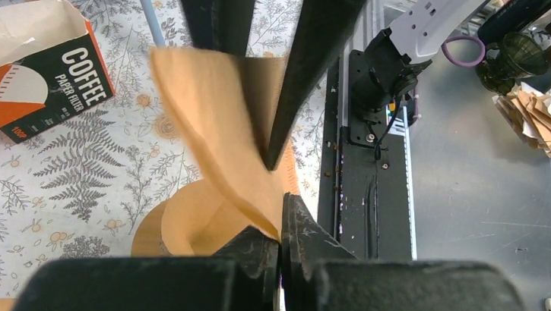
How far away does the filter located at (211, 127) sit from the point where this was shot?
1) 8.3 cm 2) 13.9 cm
1
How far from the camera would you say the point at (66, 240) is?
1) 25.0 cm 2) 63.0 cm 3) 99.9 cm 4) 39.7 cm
4
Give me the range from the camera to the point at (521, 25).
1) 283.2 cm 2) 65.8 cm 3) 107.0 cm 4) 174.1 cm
2
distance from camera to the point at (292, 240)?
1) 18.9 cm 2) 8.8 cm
2
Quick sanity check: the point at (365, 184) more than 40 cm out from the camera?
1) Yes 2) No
1
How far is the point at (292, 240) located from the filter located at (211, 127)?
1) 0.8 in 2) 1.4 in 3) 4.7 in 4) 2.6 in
2
